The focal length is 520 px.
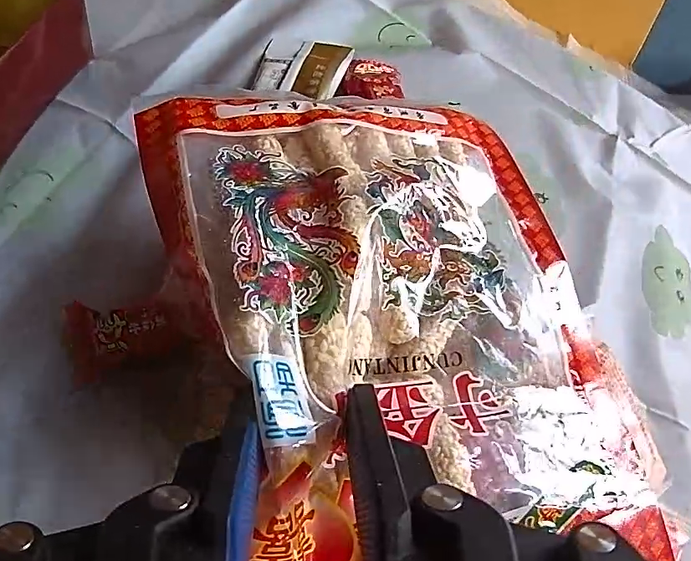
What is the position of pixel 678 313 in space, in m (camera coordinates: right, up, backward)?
(0.172, -0.018, -0.225)

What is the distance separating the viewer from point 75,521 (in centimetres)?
13.6

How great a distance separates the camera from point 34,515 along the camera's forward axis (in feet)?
0.437

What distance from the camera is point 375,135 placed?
0.550ft

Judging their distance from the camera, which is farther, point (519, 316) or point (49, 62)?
point (49, 62)

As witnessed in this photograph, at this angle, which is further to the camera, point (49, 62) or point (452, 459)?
point (49, 62)

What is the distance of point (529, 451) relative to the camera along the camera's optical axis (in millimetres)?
128

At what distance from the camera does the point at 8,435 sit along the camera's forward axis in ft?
0.473

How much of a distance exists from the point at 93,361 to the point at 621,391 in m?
0.176

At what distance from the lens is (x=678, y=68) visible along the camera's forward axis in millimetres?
664

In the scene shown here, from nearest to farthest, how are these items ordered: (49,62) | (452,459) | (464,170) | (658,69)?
(452,459)
(464,170)
(49,62)
(658,69)

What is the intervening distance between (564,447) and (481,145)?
0.367 feet

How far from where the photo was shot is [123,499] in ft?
0.471

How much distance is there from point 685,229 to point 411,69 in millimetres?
188

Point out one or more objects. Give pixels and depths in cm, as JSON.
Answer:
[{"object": "red bag", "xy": [399, 264], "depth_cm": 14.4}]

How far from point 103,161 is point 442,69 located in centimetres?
19.2

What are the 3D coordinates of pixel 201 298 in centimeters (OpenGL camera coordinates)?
(-3.7, -0.5, -12.7)

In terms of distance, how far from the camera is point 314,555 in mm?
109
